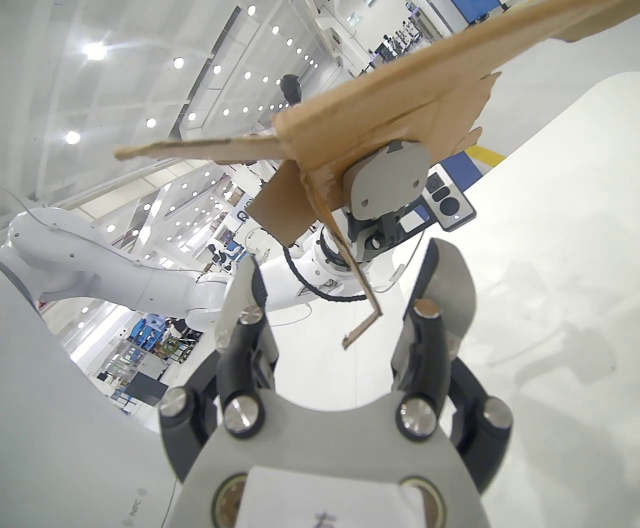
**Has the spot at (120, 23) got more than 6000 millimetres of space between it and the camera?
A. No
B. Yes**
A

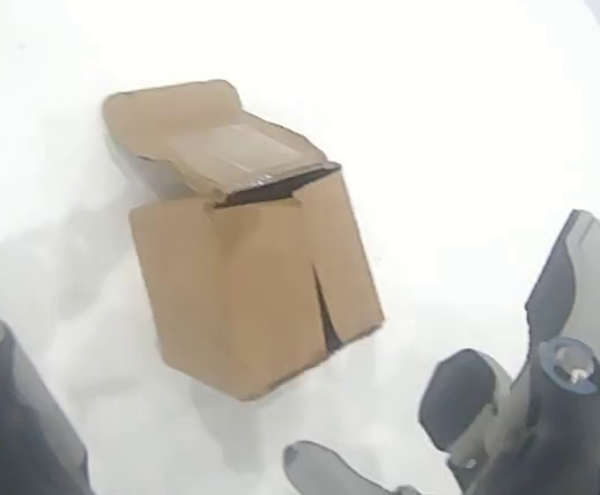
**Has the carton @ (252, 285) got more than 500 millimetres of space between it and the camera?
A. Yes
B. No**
B

